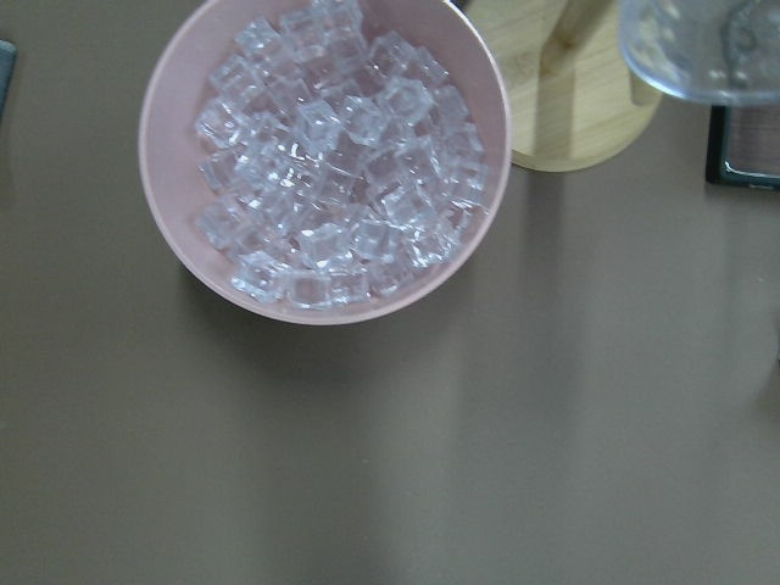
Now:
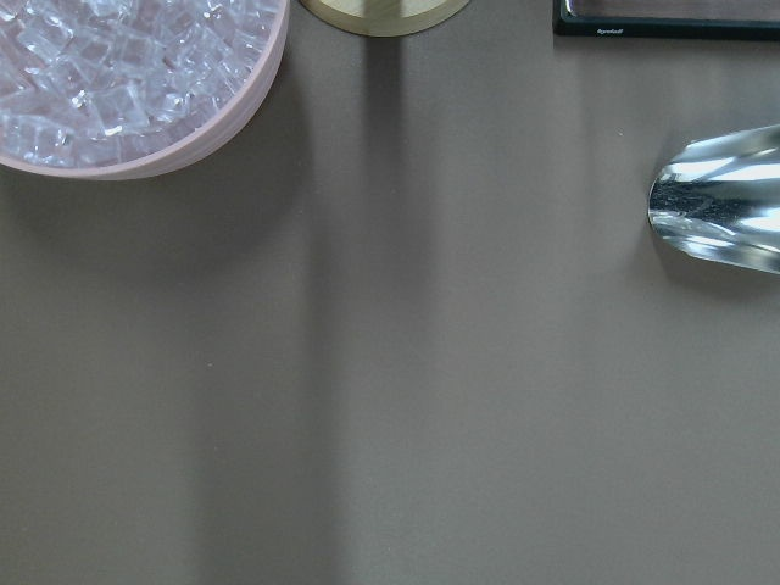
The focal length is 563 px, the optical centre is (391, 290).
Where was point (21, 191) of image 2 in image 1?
[204, 288]
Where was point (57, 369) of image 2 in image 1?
[228, 454]
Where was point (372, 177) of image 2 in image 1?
[527, 301]
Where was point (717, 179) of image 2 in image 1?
out of view
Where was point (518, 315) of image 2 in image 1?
[652, 440]
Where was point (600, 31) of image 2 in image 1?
[751, 185]
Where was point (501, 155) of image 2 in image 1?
[648, 291]
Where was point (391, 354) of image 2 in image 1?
[533, 466]
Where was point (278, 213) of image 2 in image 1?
[438, 328]
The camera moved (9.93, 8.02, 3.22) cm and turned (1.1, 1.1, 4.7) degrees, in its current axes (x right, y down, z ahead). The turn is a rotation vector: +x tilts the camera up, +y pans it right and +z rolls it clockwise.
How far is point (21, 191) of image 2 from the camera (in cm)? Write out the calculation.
In image 1: (204, 288)
Lens distortion: small
Without the rotation = (204, 288) rotated by (-1.1, -1.1, -4.7) degrees = (193, 315)
Parallax in x = 193 - 21 = 172 px
Pixels from centre = 193 - 391 = -198 px
Depth = (focal length * move right - pixels from centre * move ahead) / parallax = (563 * 9.93 - (-198) * 3.22) / 172 = (5590.59 - (-637.56)) / 172 = 6228.15 / 172 = 36.2 cm
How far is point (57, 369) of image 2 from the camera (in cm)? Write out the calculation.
In image 1: (228, 454)
Lens distortion: small
Without the rotation = (228, 454) rotated by (-1.1, -1.1, -4.7) degrees = (230, 480)
Parallax in x = 230 - 57 = 173 px
Pixels from centre = 230 - 391 = -161 px
Depth = (focal length * move right - pixels from centre * move ahead) / parallax = (563 * 9.93 - (-161) * 3.22) / 173 = (5590.59 - (-518.42)) / 173 = 6109.01 / 173 = 35.3 cm
